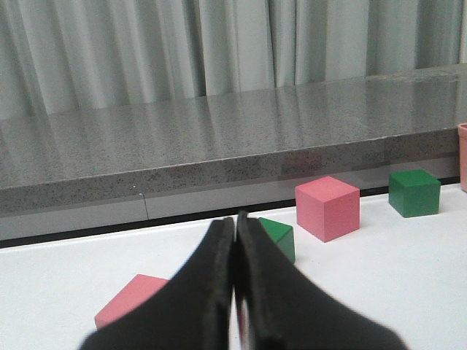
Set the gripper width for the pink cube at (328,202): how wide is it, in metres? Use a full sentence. The pink cube at (328,202) is roughly 0.082m across.
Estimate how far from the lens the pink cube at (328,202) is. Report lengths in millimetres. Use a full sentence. The range from the camera to the pink cube at (328,202) is 448mm.
